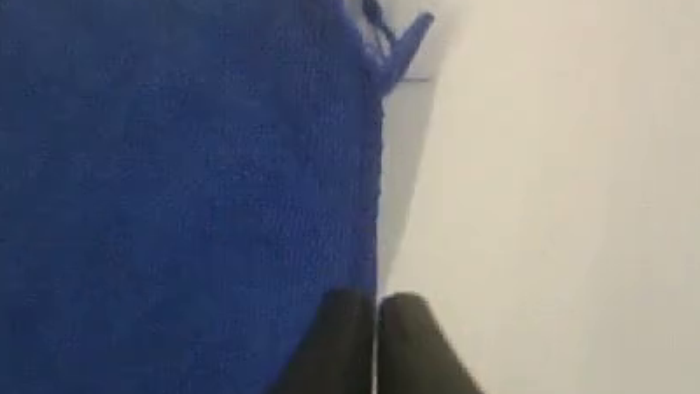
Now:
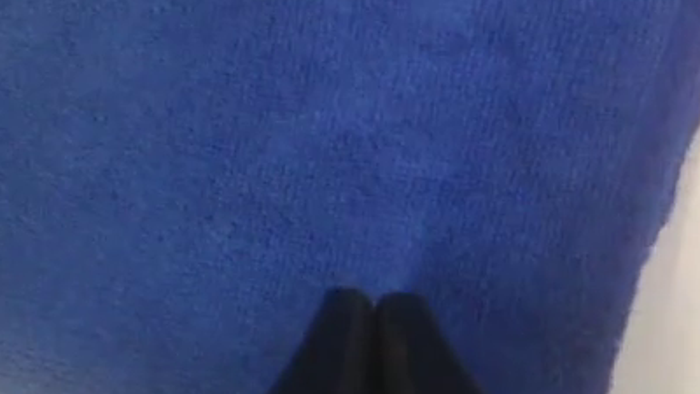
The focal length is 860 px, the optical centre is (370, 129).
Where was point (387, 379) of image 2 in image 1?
on the gripper
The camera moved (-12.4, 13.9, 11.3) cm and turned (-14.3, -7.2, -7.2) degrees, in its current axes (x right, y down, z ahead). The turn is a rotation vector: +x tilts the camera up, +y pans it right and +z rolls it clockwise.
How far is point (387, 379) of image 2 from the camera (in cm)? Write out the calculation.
Same point in image 1: it moves with the camera, so can't triangulate
Depth by eye ≈ 9.2 cm
